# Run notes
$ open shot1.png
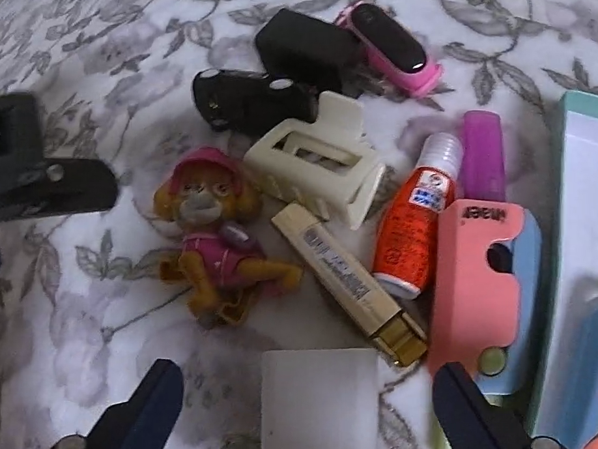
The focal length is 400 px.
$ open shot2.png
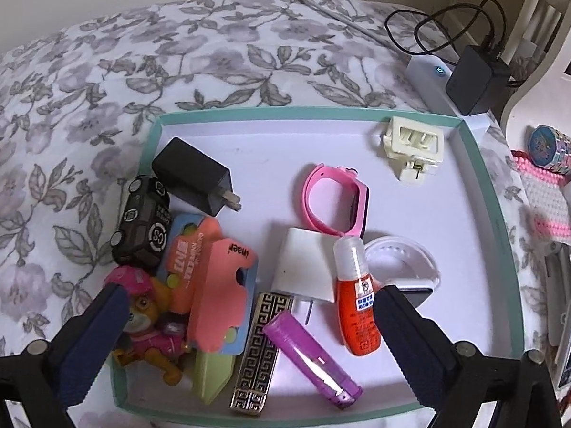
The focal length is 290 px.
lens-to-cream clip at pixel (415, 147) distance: 21.2 cm
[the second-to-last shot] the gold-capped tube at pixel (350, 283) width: 1.7 cm
